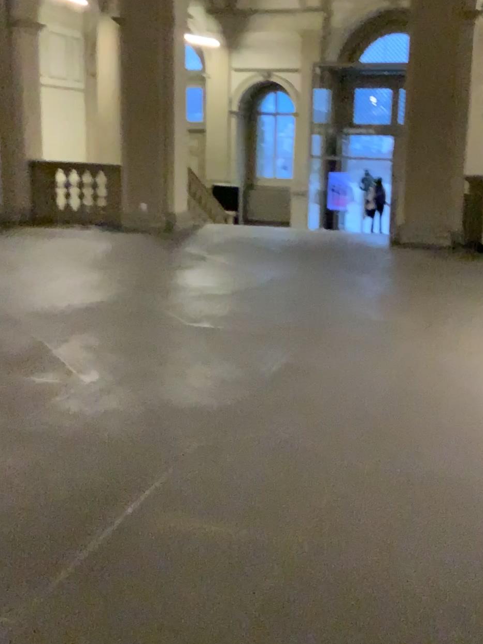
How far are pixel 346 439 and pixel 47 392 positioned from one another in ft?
5.86

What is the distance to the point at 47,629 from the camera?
104 inches

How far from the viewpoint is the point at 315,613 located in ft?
9.04

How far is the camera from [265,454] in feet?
13.4

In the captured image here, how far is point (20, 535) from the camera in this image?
10.6 ft

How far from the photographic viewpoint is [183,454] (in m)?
4.06

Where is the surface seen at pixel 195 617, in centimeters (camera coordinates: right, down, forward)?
(-15, 95, 273)

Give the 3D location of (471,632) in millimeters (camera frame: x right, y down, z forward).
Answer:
(728, 988, 2659)

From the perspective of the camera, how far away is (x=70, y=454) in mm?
4019

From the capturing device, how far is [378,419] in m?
4.56

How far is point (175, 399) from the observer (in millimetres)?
4818

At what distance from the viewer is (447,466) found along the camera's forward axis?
3973 mm

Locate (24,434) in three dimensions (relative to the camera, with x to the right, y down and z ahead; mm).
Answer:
(-1096, 572, 4252)
